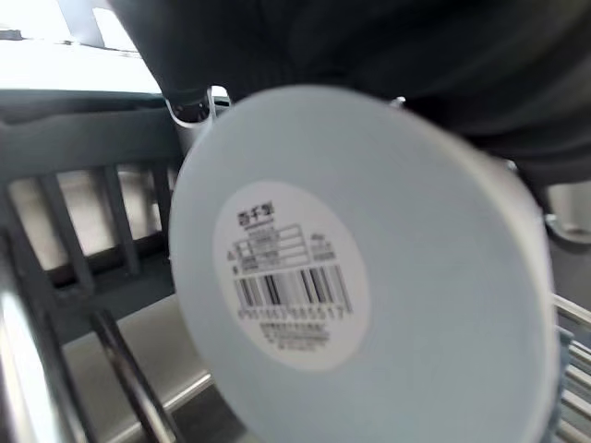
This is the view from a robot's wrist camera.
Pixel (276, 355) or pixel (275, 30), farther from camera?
Pixel (276, 355).
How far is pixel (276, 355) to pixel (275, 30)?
8 cm.
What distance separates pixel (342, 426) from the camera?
7 cm.
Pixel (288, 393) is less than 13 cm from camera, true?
Yes.
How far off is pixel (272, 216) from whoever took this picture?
7 cm.
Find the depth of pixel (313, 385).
7 cm.
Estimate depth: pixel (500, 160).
6 cm.
